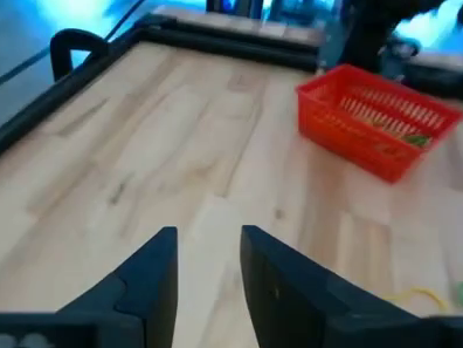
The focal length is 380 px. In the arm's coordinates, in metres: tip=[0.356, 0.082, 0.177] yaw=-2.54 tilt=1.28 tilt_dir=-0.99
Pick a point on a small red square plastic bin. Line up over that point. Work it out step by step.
Small red square plastic bin: at (399, 124)
Going straight down, the gripper lands: below the image
Offset right in the image ≈ 0.263 m
Offset up in the image ≈ 0.327 m
Image right, in the arm's axes = (cos(yaw), sin(yaw)) = (cos(-2.54), sin(-2.54)) = (-0.824, -0.566)
Image up, in the arm's axes = (-sin(yaw), cos(yaw)) = (0.566, -0.824)
Move = offset right · image right + offset up · image up = 0.263 · (-0.824, -0.566) + 0.327 · (0.566, -0.824) = (-0.032, -0.418) m
New position = tip + move = (0.356, 0.082) + (-0.032, -0.418) = (0.324, -0.336) m
Distance to move = √((-0.032)² + (-0.418)²) = 0.419 m
Lined up before moving (within 0.02 m)? 0.419 ≥ 0.02, so no
